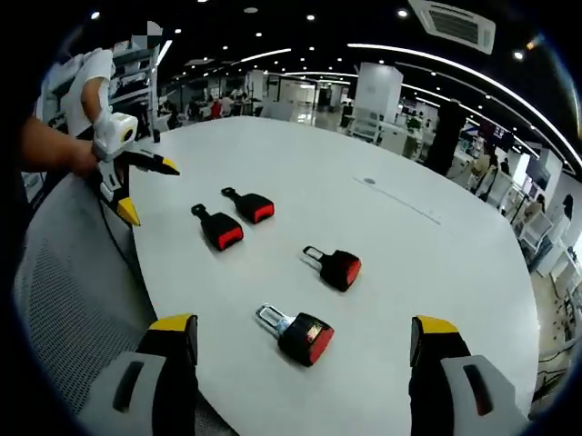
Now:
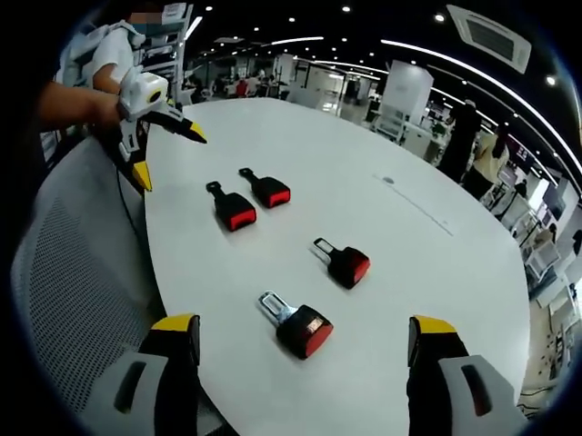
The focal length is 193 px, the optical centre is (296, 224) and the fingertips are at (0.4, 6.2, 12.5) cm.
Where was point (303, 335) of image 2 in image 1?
[305, 343]
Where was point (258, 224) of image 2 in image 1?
[246, 241]
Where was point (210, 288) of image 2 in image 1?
[204, 306]
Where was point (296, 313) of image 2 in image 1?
[295, 322]
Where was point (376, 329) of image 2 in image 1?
[376, 329]
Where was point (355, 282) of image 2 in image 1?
[348, 284]
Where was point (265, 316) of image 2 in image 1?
[264, 329]
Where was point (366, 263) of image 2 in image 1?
[358, 264]
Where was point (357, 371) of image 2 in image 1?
[363, 374]
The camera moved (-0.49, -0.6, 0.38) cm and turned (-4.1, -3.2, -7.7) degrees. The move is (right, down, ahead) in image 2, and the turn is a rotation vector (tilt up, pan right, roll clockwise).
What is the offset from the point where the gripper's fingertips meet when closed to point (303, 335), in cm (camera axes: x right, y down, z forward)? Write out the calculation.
Same point in image 1: (305, 343)
Lens distortion: too large to triangulate
Depth by eye ≈ 17.7 cm
Right of the camera ≈ 0.7 cm
Down from the camera ≈ 11.6 cm
From the fingertips = (right, down, depth) - fingertips = (0.7, 11.6, 17.7) - (0.4, 6.2, 12.5) = (0.3, 5.4, 5.2) cm
Between the fingers? no
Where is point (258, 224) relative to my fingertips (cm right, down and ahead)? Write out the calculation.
Same point in image 1: (246, 241)
Lens distortion: small
Without the rotation = (246, 241) rotated by (4.1, 3.2, 7.7) degrees = (257, 221)
Parallax in y = 221 - 224 = -3 px, too small to triangulate
Depth by eye ≈ 32.9 cm
Right of the camera ≈ -6.6 cm
Down from the camera ≈ 0.1 cm
From the fingertips = (right, down, depth) - fingertips = (-6.6, 0.1, 32.9) - (0.4, 6.2, 12.5) = (-7.0, -6.1, 20.4) cm
Between the fingers? no
